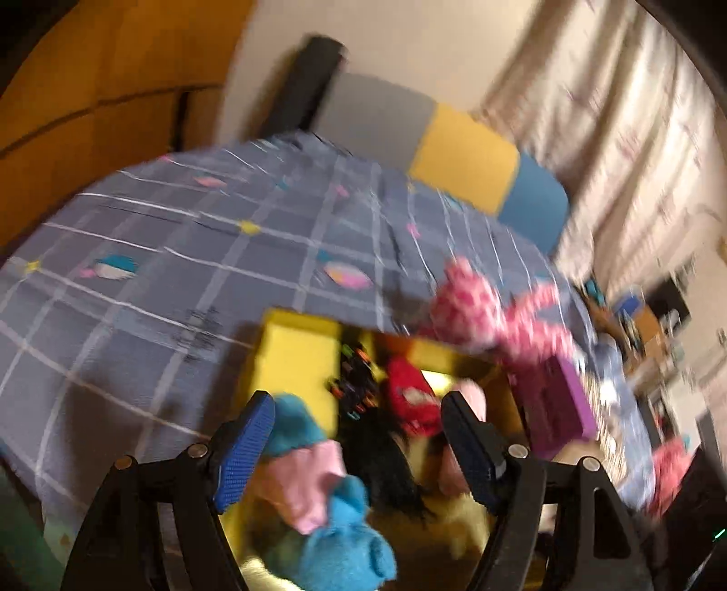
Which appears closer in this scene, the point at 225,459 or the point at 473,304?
the point at 225,459

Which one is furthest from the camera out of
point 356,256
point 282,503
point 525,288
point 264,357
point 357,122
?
point 357,122

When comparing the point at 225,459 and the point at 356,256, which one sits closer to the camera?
the point at 225,459

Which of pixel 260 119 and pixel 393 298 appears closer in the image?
pixel 393 298

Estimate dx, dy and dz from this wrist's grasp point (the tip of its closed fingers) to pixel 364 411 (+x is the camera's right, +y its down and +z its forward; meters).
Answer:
(0.007, 0.044, 0.096)

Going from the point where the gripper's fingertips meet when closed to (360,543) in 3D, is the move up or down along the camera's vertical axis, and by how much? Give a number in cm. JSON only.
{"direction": "down", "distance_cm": 9.3}

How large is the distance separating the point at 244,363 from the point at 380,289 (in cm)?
22.2

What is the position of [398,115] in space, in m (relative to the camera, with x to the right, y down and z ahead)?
(0.145, -0.703, 0.778)

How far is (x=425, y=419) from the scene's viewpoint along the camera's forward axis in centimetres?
23.9

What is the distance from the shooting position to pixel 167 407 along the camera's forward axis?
0.193m

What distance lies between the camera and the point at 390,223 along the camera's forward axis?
1.884 ft

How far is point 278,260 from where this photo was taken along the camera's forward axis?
0.372m

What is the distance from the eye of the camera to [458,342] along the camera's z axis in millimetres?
323

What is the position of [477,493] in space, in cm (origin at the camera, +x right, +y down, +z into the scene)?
(3.9, 5.7, 7.1)

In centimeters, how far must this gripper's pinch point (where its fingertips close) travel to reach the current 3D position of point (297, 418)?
7.0

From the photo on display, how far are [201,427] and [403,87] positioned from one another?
43.51 inches

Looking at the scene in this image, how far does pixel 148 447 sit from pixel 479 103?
4.706 ft

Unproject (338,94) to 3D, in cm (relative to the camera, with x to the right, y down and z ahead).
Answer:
(-6.3, -77.7, 74.6)

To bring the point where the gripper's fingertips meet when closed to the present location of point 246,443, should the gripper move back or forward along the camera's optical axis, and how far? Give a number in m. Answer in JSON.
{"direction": "back", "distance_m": 0.046}

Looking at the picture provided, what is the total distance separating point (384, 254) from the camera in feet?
1.540

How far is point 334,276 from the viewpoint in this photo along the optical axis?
38.9 centimetres

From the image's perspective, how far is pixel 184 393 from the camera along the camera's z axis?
8.21 inches

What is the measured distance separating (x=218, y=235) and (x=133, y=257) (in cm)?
13.2

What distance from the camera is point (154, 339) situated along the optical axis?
0.743 ft

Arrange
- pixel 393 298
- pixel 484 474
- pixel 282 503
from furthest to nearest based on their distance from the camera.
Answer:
pixel 393 298
pixel 282 503
pixel 484 474

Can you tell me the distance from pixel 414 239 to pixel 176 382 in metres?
0.517

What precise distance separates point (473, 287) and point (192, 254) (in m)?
0.360
